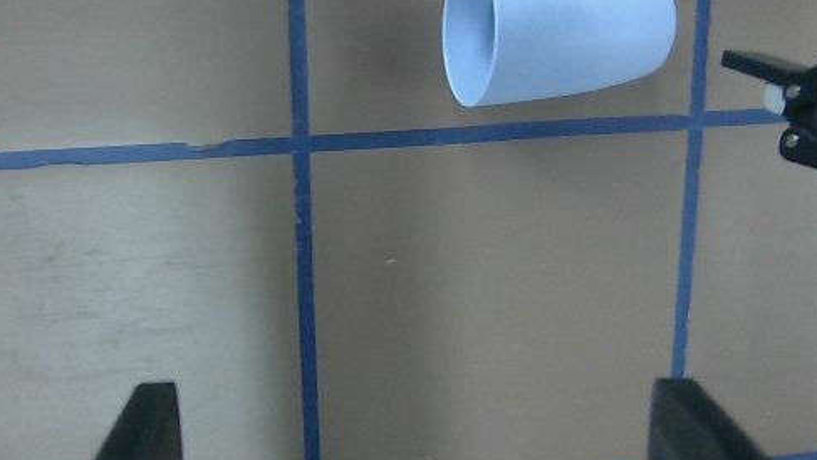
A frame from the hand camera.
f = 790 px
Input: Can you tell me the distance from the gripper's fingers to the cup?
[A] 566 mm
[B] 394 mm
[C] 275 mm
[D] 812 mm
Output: C
